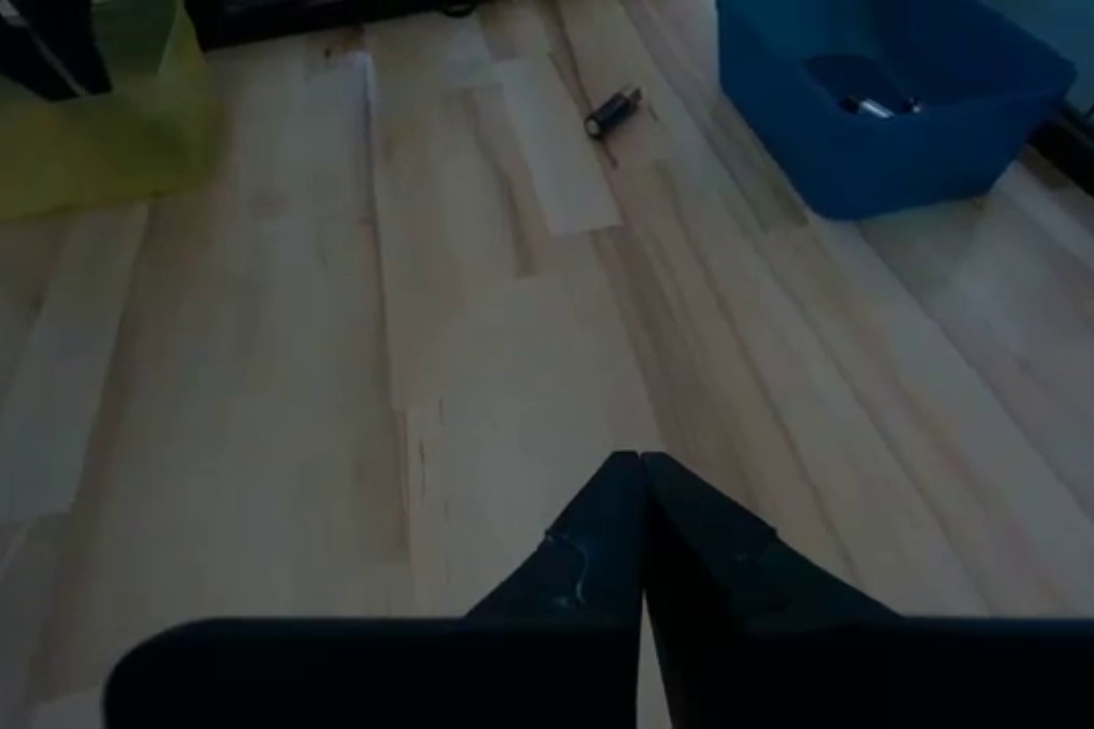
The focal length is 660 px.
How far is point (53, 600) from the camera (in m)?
0.249
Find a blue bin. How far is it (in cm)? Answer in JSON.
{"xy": [845, 163], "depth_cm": 32.4}
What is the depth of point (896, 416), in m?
0.278
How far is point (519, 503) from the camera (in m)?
0.263
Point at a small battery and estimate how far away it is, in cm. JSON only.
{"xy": [616, 110], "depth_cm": 41.9}
